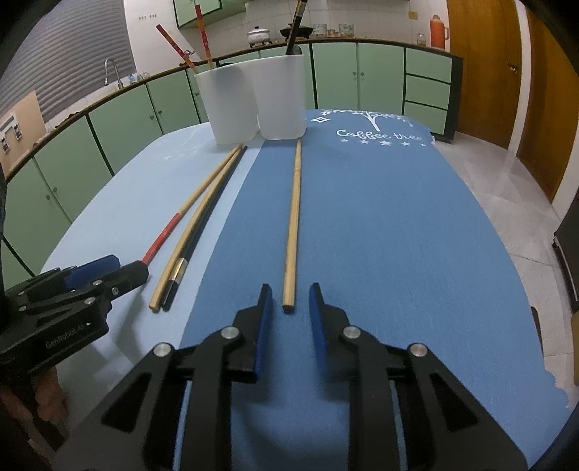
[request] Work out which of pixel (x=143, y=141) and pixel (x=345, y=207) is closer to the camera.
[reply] Pixel (x=345, y=207)
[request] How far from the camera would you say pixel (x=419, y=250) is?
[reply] Approx. 14.1 centimetres
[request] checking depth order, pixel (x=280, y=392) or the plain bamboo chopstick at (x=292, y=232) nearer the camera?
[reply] Pixel (x=280, y=392)
